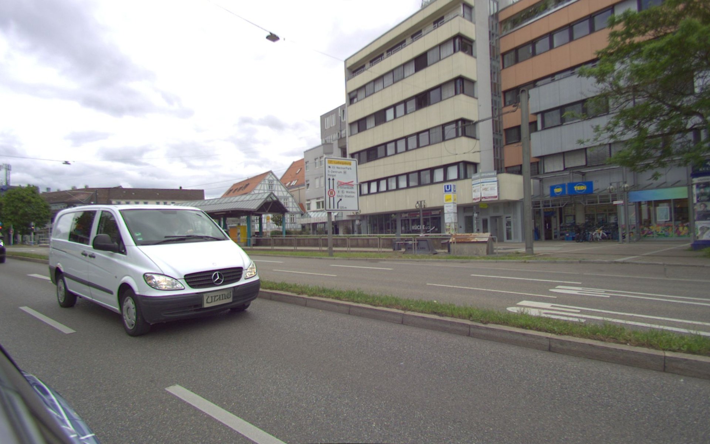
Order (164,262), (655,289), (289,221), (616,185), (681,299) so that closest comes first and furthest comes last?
(164,262), (681,299), (655,289), (616,185), (289,221)

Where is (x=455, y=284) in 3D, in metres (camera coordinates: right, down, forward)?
(2.74, 1.59, 9.51)

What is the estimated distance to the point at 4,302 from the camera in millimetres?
7742

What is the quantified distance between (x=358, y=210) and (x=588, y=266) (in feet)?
37.0

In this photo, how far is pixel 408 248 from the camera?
21270 mm

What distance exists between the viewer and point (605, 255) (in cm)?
1641

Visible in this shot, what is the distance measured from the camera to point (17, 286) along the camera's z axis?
10111 mm

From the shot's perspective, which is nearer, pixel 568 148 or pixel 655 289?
pixel 655 289

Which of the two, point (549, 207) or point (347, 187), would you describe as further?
point (549, 207)

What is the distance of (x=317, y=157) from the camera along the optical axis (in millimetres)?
54798

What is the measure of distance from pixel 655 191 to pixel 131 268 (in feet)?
97.2

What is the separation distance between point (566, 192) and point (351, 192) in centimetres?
1710

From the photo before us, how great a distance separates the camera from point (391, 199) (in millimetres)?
40521

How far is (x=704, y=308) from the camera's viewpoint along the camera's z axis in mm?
6588

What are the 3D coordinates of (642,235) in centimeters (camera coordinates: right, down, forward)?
(2090, 99, 2631)

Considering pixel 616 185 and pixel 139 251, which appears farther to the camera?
pixel 616 185

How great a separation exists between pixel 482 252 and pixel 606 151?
1781 centimetres

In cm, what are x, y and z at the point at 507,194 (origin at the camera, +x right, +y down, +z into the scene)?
(1278, -208, 2994)

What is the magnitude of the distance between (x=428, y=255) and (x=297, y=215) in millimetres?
48187

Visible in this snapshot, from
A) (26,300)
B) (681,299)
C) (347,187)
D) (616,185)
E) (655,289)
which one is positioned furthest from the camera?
(616,185)

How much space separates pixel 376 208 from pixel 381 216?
309 cm

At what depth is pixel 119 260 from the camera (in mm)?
5365

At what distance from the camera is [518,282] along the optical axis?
33.2ft
